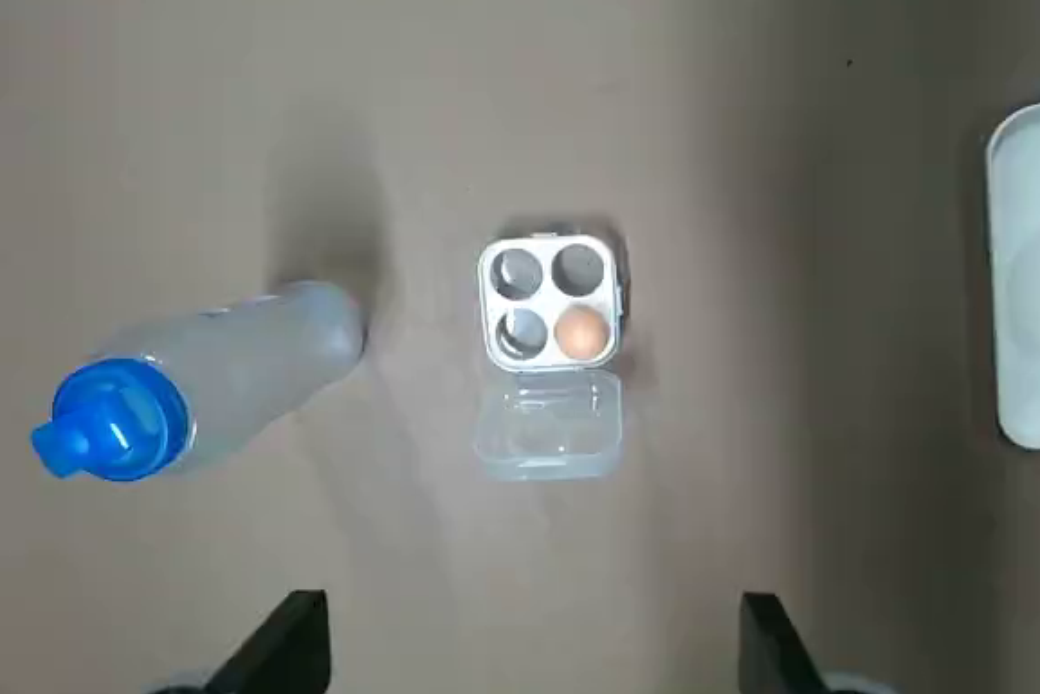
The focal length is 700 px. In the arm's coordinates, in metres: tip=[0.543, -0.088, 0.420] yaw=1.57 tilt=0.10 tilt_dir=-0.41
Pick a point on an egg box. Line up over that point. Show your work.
Egg box: pixel (550, 307)
Going straight down, the gripper lands at: (594, 332)
Offset right in the image ≈ -0.034 m
Offset up in the image ≈ 0.017 m
Image right, in the arm's axes = (cos(yaw), sin(yaw)) = (cos(1.57), sin(1.57)) = (0.001, 1.000)
Image up, in the arm's axes = (-sin(yaw), cos(yaw)) = (-1.000, 0.001)
Move = offset right * image right + offset up * image up = -0.034 * (0.001, 1.000) + 0.017 * (-1.000, 0.001) = (-0.017, -0.034) m
New position = tip + move = (0.543, -0.088) + (-0.017, -0.034) = (0.526, -0.122) m
Distance to move = sqrt((-0.017)^2 + (-0.034)^2) = 0.038 m
Already lined up (within 0.02 m)? 0.038 >= 0.02, so no
